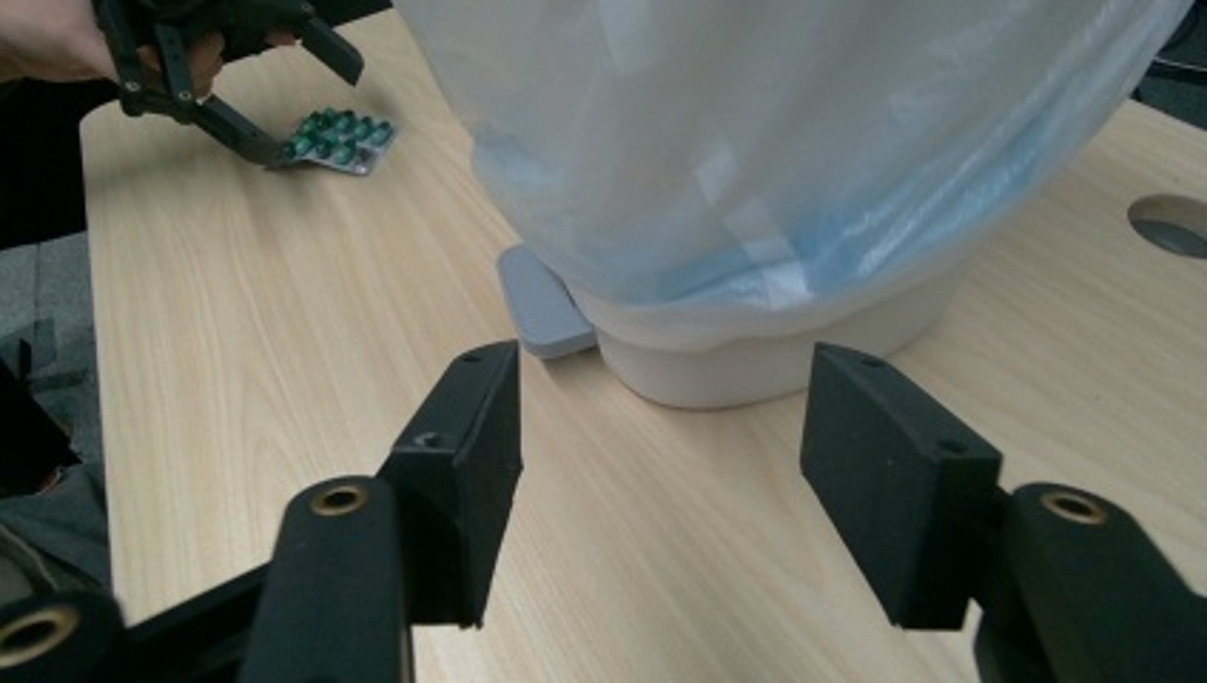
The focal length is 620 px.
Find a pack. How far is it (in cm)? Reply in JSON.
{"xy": [337, 140], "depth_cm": 41.6}
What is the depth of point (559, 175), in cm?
17.4
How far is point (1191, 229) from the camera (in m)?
0.318
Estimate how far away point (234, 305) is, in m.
0.343
